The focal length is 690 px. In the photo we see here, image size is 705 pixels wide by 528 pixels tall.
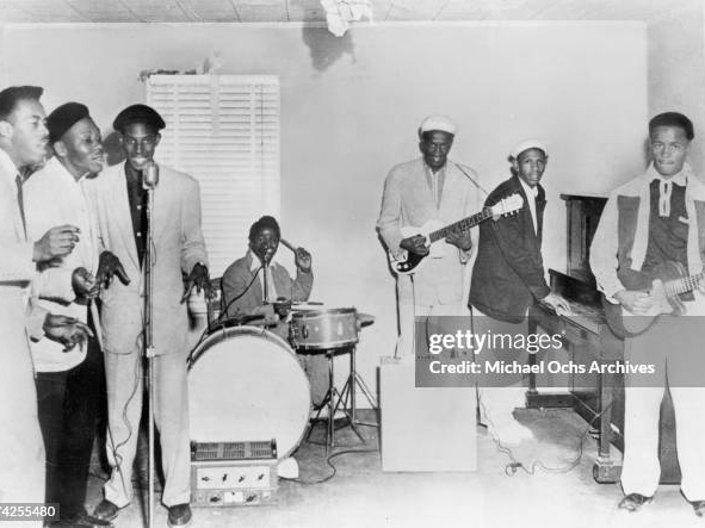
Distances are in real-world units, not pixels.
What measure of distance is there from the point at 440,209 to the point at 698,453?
2.20 meters

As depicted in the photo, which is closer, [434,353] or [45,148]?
[45,148]

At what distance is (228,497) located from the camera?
3.94 meters

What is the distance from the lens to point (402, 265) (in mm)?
4990

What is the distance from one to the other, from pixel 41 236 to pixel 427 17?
294cm

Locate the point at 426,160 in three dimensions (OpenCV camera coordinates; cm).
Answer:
(53, -74, 497)

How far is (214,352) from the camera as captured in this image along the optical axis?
4067 millimetres

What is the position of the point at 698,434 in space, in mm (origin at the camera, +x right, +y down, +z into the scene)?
(1910, 942, 3833)

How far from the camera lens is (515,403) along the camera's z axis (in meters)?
5.25

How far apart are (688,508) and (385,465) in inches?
68.5

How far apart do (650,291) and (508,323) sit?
1165mm

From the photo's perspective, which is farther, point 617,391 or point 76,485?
point 617,391

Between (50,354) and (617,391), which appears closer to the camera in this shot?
(50,354)

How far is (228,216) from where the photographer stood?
5055 millimetres

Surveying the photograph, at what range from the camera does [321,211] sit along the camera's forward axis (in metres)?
5.19

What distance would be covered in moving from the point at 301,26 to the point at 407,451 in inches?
120

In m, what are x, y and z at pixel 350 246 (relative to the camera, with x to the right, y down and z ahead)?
(-0.02, -0.13, 5.21)

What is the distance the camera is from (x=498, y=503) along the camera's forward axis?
13.1ft

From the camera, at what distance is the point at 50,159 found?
12.5 feet

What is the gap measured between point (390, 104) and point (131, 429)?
287 cm

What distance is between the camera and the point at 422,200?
16.1 ft
